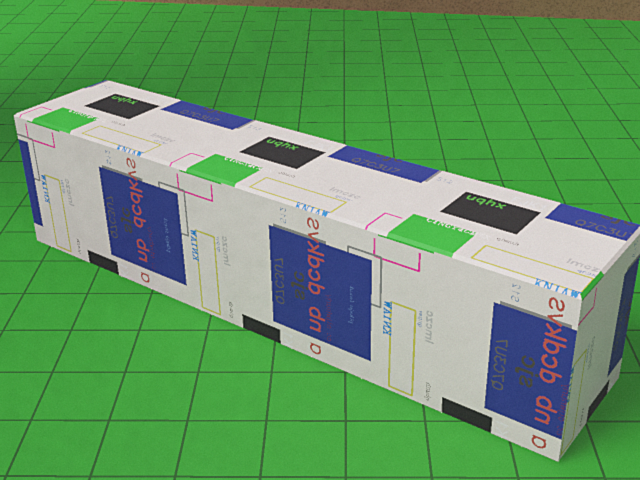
<question>depth from camera for the box at [344, 255]</question>
<answer>23.2 cm from the camera.</answer>
<question>depth from camera for the point at [308, 321]</question>
<answer>25.0 cm from the camera.</answer>
<question>depth from camera for the point at [151, 287]</question>
<answer>28.7 cm from the camera.</answer>
<question>depth from camera for the point at [16, 369]</question>
<answer>25.4 cm from the camera.</answer>
<question>depth from camera for the point at [594, 350]</question>
<answer>21.6 cm from the camera.</answer>
<question>depth from camera for the point at [349, 353]</question>
<answer>24.5 cm from the camera.</answer>
